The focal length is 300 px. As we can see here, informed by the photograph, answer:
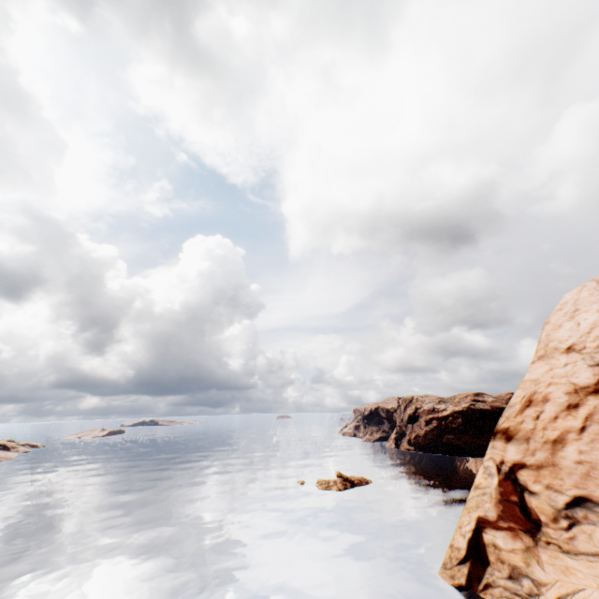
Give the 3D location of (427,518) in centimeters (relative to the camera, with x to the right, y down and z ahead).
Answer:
(1624, 2777, 3806)

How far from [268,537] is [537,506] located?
27.6m

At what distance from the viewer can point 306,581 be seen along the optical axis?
25.3 m

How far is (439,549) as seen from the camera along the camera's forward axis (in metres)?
30.0

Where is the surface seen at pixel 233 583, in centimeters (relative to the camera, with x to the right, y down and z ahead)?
(-557, 2399, 2530)

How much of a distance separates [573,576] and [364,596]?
15.2 meters

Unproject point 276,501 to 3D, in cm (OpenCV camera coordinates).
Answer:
(-355, 3121, 4634)

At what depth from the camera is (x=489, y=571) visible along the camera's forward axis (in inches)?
938

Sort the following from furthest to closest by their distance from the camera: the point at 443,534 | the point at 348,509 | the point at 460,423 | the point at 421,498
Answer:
the point at 460,423 → the point at 421,498 → the point at 348,509 → the point at 443,534

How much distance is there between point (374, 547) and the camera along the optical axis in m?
30.8

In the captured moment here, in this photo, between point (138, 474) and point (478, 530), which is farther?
point (138, 474)

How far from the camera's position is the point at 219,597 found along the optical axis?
23516mm

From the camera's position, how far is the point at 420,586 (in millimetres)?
24266

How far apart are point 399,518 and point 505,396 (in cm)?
5198

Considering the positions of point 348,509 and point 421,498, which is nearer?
point 348,509

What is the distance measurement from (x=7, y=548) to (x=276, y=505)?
31024 mm

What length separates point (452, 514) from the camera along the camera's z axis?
128ft

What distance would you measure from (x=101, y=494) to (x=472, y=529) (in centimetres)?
5803

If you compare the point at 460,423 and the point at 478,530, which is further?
the point at 460,423

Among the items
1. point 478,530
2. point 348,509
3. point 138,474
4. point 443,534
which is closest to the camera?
point 478,530

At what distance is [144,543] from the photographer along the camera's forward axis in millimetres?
33344

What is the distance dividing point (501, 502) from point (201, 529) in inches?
1310

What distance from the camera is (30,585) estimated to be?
25.9 metres
